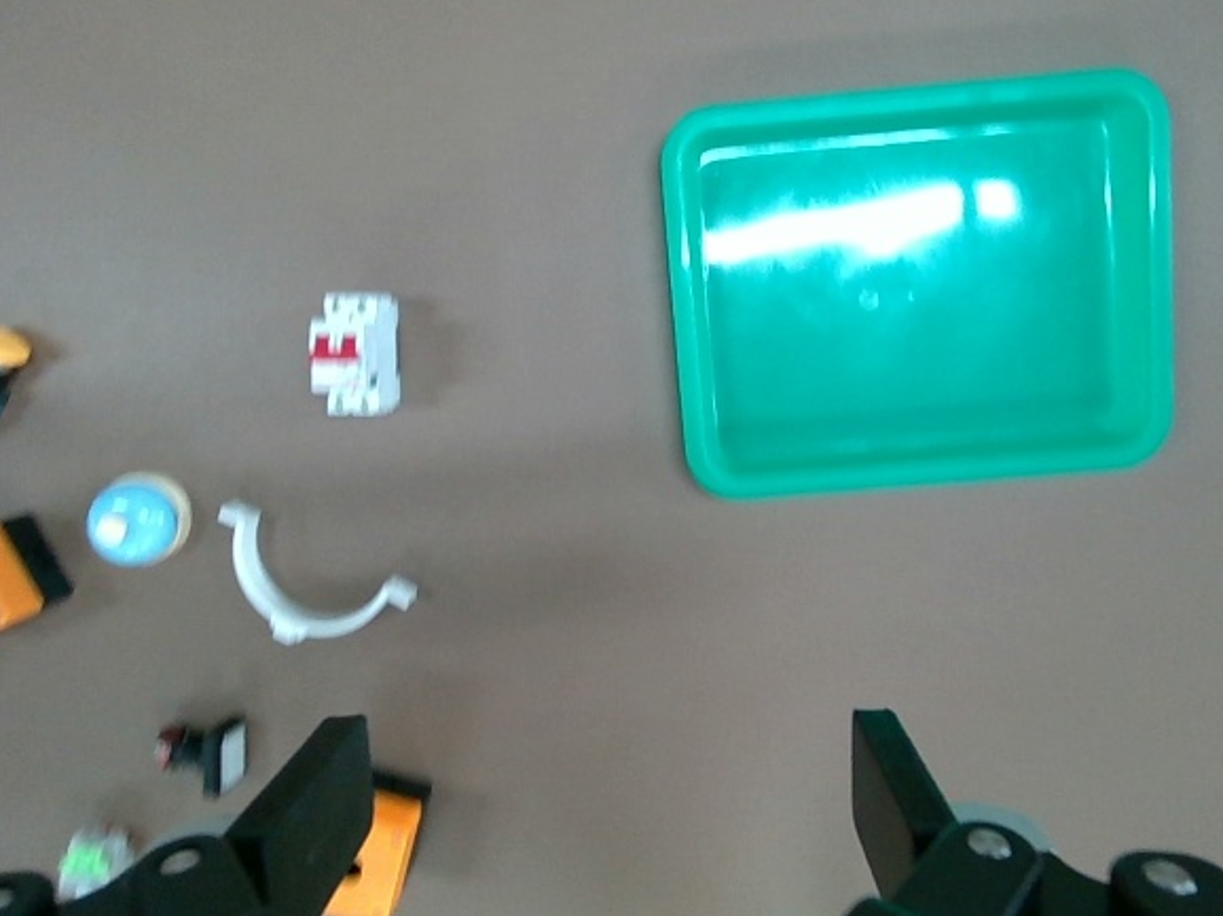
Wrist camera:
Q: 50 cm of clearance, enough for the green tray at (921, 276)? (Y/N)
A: Y.
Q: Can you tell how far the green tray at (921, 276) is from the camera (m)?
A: About 0.57 m.
